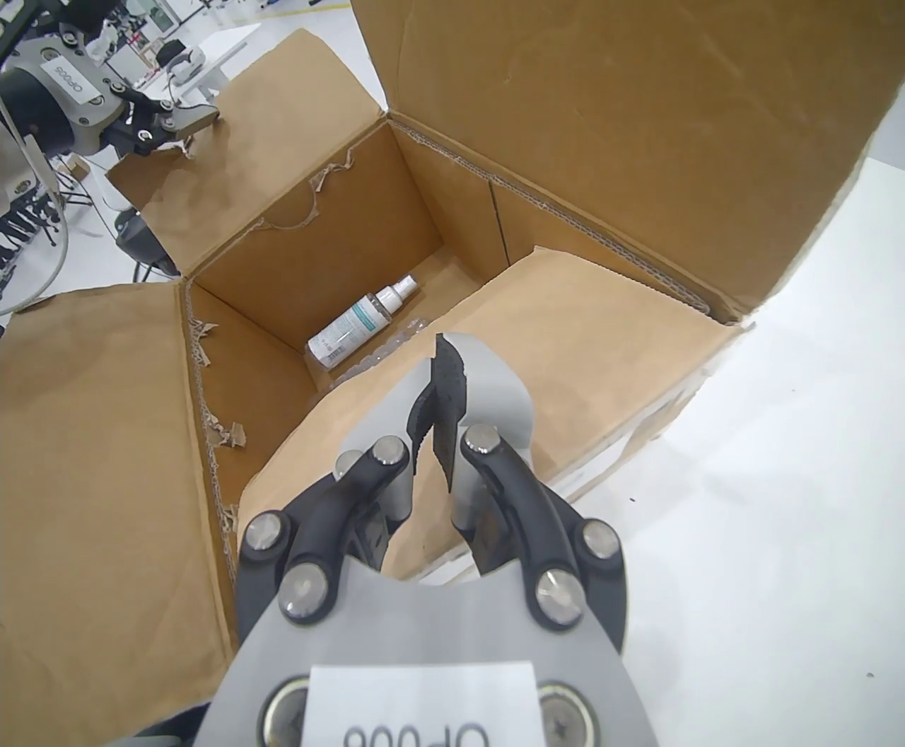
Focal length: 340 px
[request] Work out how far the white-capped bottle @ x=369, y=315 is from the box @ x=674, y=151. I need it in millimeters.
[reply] 294 millimeters
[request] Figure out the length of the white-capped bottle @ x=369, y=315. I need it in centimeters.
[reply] 13.3 centimeters
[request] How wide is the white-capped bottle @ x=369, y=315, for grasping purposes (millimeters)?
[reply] 39 millimeters
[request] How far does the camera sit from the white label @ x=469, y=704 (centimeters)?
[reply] 4.3 centimeters
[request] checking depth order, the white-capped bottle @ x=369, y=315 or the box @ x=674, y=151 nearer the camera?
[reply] the box
